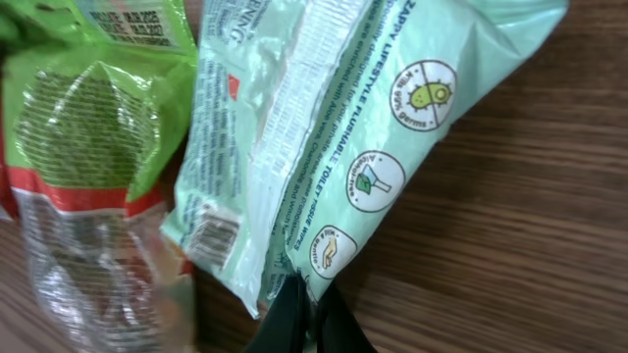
Query: camera to point [204, 313] distance pls
I need it in inches. Round it.
Result: 6 in
Query: Which has the larger depth value, point [291, 55] or point [133, 106]?
Result: Point [133, 106]
Query: Point [559, 191] is how far from the camera (inches)? Round it.
Result: 3 in
Query: Checking: how far is point [152, 142] from my camera right now (inches)? Round it.
Result: 4 in
Query: Depth of point [195, 158] from the viewer (inches)? Round it.
Result: 4 in
Query: What's the depth of point [434, 295] in this frame (inches)? Round it.
Result: 4 in
